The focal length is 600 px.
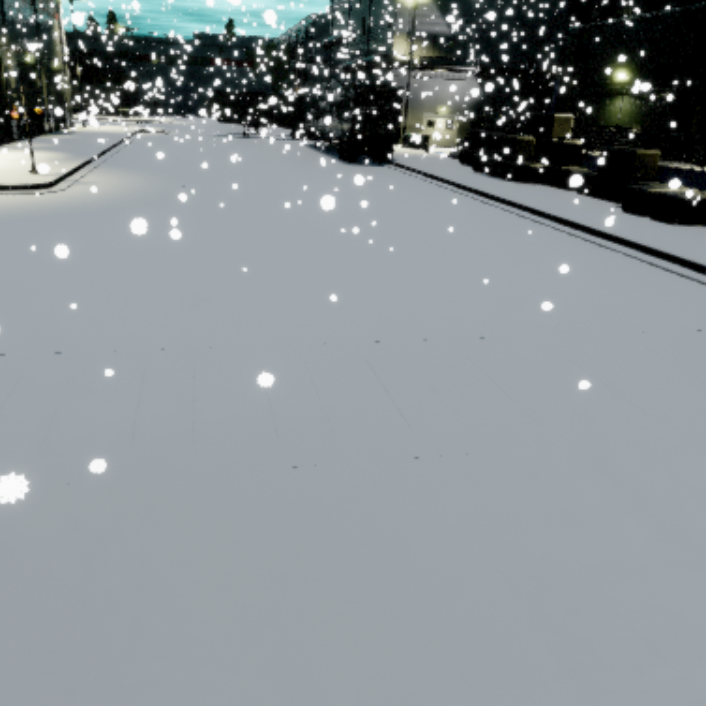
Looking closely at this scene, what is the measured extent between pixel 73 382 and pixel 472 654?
17.1ft

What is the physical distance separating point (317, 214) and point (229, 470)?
44.7 feet

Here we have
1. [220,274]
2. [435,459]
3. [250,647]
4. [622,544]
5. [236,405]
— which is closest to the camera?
[250,647]

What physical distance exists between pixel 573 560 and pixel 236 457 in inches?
117

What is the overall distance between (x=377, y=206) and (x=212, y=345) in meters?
13.0

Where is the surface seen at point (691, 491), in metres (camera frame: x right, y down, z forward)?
(3.06, 1.25, 5.59)

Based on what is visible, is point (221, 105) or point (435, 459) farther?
point (221, 105)

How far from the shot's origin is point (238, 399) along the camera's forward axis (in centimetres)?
666

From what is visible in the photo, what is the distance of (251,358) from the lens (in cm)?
776

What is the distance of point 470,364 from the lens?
8.03m

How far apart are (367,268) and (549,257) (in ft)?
15.4

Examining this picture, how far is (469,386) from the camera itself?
24.2 feet

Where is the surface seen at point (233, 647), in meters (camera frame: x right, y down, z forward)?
(-0.74, 1.80, 3.65)

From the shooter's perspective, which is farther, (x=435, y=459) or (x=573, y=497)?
(x=435, y=459)

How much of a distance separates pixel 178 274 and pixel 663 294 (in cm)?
926

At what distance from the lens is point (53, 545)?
4.34 m

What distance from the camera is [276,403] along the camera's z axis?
6.64 m

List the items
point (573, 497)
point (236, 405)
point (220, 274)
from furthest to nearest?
point (220, 274)
point (236, 405)
point (573, 497)

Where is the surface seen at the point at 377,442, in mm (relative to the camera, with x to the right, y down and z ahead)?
(229, 895, 6003)

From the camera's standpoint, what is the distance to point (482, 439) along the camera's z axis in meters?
6.21

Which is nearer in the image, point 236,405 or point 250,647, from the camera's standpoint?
point 250,647

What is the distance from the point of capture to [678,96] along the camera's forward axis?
72.5 feet

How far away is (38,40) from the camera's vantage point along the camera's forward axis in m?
39.5
